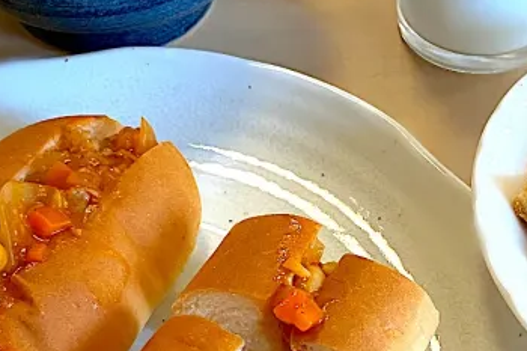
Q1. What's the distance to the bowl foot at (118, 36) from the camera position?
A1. approximately 0.382 meters

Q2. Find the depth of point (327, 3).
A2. approximately 0.414 meters

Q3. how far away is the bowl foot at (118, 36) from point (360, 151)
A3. approximately 0.079 meters

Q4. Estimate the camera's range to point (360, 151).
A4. approximately 0.364 meters

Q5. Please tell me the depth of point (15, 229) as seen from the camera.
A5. approximately 0.324 meters

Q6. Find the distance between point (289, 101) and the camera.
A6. approximately 0.371 meters

